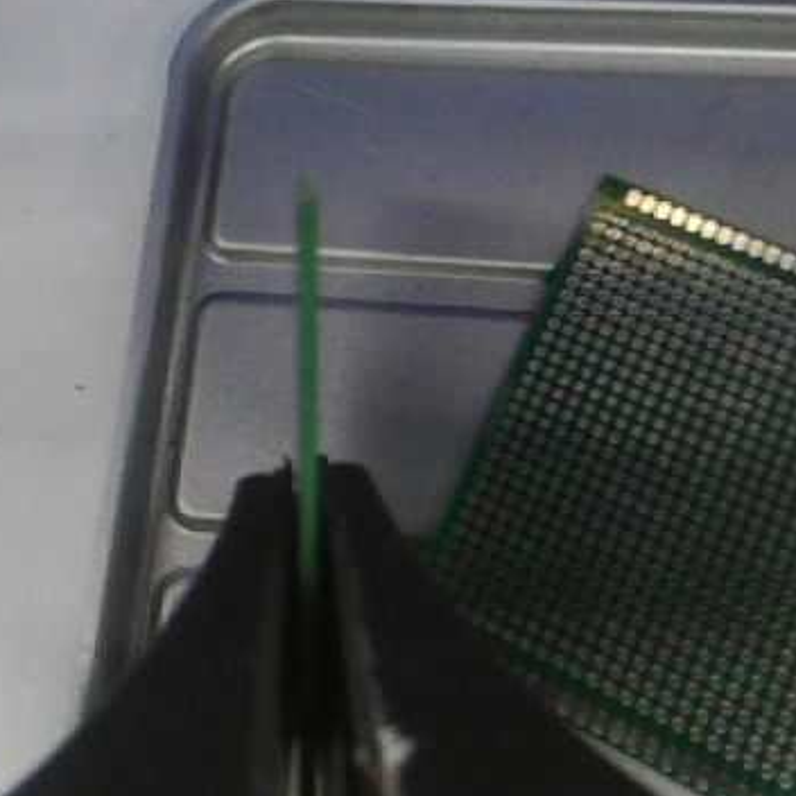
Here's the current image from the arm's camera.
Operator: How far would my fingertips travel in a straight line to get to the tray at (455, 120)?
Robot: 0.097 m
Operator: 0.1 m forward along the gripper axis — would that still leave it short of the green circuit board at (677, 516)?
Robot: nope
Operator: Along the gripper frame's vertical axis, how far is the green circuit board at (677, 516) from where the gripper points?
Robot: down: 0.025 m
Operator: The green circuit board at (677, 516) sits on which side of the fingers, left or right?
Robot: right
